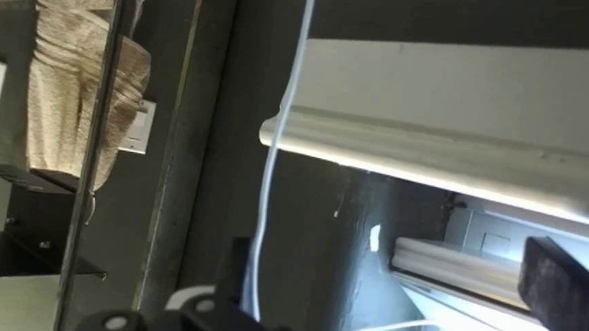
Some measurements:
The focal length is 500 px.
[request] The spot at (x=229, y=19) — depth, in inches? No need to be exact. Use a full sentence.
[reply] Looking through the camera, the spot at (x=229, y=19) is about 12 inches away.
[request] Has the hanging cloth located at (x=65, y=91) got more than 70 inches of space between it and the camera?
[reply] no
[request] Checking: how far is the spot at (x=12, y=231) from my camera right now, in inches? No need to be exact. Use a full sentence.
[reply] By my estimate, the spot at (x=12, y=231) is 19 inches from the camera.
